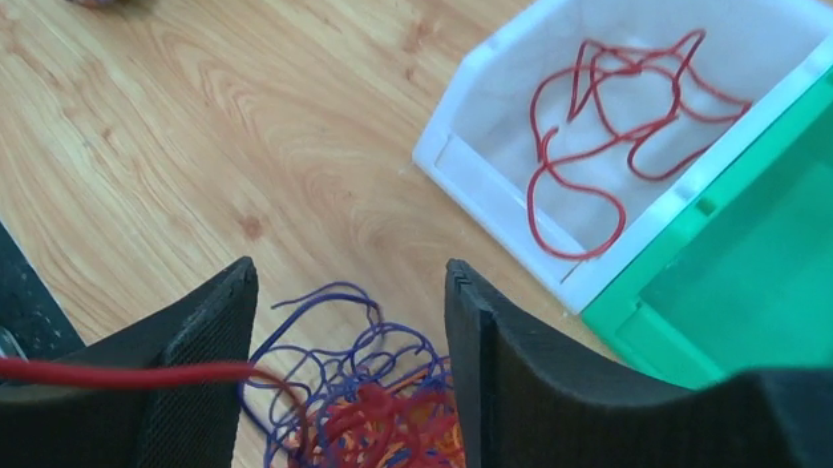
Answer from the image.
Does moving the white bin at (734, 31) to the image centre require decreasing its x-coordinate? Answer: yes
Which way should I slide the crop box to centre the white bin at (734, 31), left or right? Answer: right
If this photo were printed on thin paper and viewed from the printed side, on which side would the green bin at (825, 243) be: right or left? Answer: right
